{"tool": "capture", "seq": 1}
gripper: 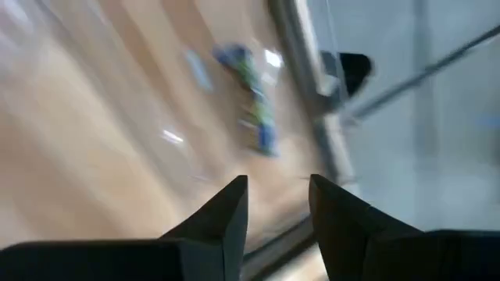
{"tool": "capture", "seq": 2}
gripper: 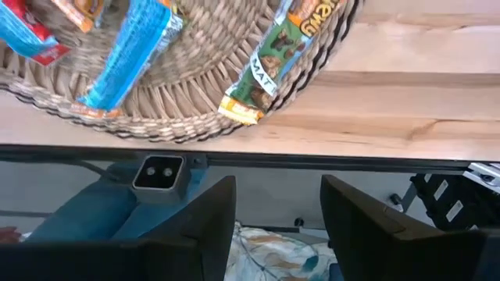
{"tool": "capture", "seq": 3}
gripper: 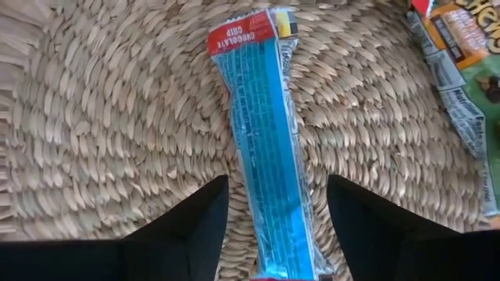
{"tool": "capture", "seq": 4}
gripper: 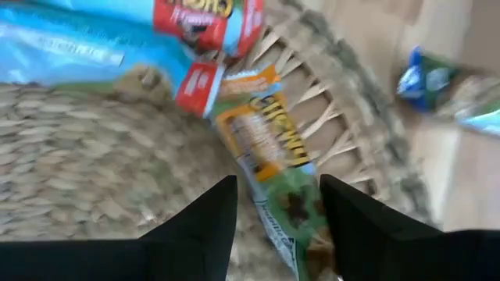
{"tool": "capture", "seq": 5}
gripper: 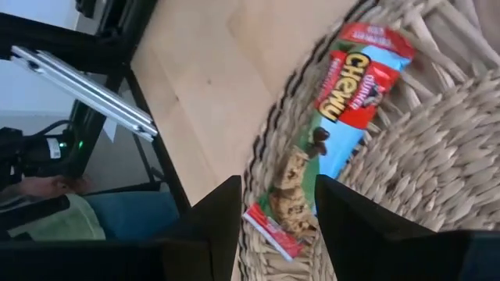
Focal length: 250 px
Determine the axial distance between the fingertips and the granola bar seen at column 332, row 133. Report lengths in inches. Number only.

1.1

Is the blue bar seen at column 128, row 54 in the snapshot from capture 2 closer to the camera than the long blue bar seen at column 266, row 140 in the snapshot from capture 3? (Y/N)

N

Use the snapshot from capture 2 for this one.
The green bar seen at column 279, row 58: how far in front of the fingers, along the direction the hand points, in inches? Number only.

3.7

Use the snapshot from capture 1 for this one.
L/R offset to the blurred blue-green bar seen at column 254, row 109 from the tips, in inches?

left: 0.5

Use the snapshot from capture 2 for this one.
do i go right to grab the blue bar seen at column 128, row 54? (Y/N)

N

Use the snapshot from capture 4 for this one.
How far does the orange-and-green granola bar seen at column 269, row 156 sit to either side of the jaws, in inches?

left: 0.2

